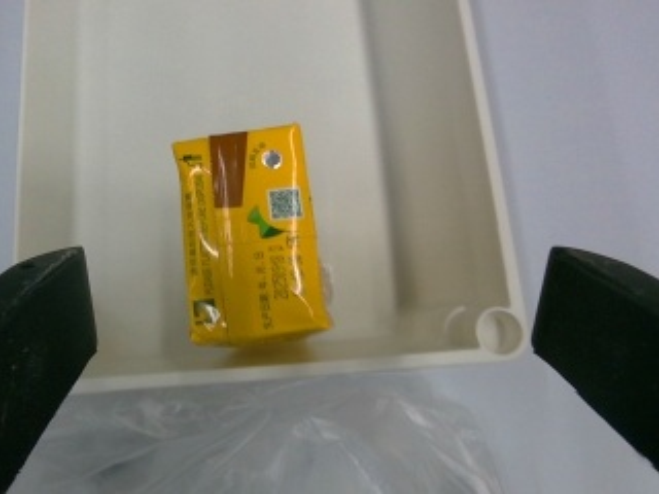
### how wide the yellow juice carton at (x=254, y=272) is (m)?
Roughly 0.038 m

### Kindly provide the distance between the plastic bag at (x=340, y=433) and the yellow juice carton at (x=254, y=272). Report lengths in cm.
Roughly 10.5 cm

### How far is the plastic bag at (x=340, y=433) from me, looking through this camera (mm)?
Roughly 193 mm

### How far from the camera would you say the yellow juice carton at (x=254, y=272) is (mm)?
Roughly 125 mm

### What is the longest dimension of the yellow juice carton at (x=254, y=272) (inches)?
Roughly 2.4 in

